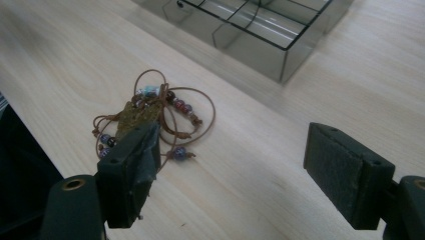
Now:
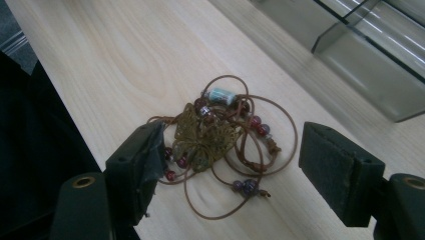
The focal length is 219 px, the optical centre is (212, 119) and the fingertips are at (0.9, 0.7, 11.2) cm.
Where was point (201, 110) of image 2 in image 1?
[137, 103]
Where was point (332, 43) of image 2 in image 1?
[233, 41]
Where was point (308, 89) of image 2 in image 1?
[220, 75]
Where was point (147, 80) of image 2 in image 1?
[96, 93]
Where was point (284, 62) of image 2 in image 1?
[201, 60]
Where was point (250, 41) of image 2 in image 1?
[174, 51]
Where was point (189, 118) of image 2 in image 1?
[128, 111]
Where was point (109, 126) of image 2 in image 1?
[65, 133]
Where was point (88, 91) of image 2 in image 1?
[46, 110]
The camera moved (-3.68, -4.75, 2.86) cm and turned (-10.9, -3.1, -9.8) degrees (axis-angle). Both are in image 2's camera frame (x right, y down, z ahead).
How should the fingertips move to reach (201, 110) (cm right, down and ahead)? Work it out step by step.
Match in image 1: (137, 103)
Lens distortion: small
Corrected for the turn = (137, 103) rotated by (10.9, 3.1, 9.8) degrees = (155, 49)
Shift in y = 49 - 110 = -61 px
Pixels from centre = 49 - 119 = -70 px
Depth = (focal length × move down - pixels from centre × move ahead) / shift = (219 × (-4.75) - (-70) × 2.86) / (-61) = (-1040.25 - (-200.2)) / (-61) = -840.05 / (-61) = 13.8 cm
Right of the camera = (x - centre x) × depth / focal length = (201 - 212) × 13.8 / 219 = -0.7 cm
Down from the camera = (y - centre y) × depth / focal length = (110 - 119) × 13.8 / 219 = -0.6 cm
Offset = (right, down, depth) - fingertips = (-0.7, -0.6, 13.8) - (0.9, 0.7, 11.2) = (-1.6, -1.3, 2.6) cm
Between the fingers? no
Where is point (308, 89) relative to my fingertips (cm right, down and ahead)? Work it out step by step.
Match in image 1: (220, 75)
Lens distortion: small
Corrected for the turn = (220, 75) rotated by (10.9, 3.1, 9.8) degrees = (244, 32)
Shift in x = 244 - 308 = -64 px
Pixels from centre = 244 - 212 = 32 px
Depth = (focal length × move right - pixels from centre × move ahead) / shift = (219 × (-3.68) - 32 × 2.86) / (-64) = (-805.92 - 91.52) / (-64) = -897.44 / (-64) = 14.0 cm
Right of the camera = (x - centre x) × depth / focal length = (308 - 212) × 14.0 / 219 = 6.1 cm
Down from the camera = (y - centre y) × depth / focal length = (89 - 119) × 14.0 / 219 = -1.9 cm
Offset = (right, down, depth) - fingertips = (6.1, -1.9, 14.0) - (0.9, 0.7, 11.2) = (5.2, -2.6, 2.8) cm
Between the fingers? no
